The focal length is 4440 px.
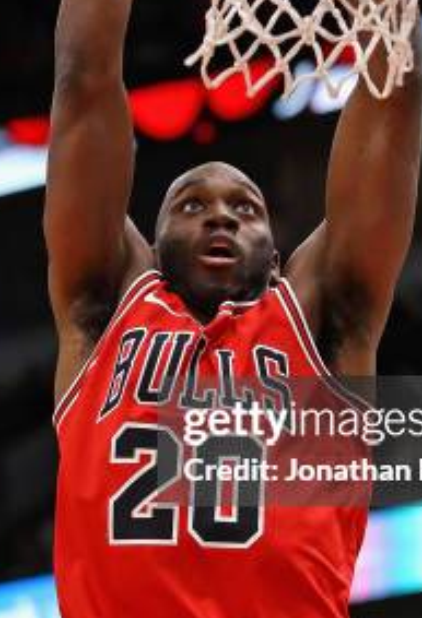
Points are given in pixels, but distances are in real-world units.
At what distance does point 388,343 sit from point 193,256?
1852 centimetres

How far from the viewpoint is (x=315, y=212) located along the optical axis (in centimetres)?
2951

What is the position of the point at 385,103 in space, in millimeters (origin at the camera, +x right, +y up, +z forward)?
(318, 374, 8071)

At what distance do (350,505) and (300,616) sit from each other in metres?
0.36

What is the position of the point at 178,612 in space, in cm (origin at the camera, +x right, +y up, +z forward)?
(-5, -50, 732)

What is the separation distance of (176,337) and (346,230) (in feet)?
1.37

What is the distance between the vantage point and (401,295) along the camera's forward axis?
27447 mm

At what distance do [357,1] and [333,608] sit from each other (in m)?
1.62

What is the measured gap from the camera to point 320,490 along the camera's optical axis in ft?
25.2

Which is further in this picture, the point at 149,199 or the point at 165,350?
the point at 149,199

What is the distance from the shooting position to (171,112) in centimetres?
2656

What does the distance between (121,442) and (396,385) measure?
1.76 m

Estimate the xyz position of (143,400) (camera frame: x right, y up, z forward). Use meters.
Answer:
(-0.12, -0.16, 7.64)

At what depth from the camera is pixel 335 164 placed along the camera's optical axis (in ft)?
26.3

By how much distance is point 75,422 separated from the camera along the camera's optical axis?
7.67 metres

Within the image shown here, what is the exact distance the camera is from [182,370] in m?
7.69

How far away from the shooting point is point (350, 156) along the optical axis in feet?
26.2

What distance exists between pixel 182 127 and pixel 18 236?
6418 millimetres

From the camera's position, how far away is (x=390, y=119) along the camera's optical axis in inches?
316

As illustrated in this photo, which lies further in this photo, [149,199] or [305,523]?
[149,199]
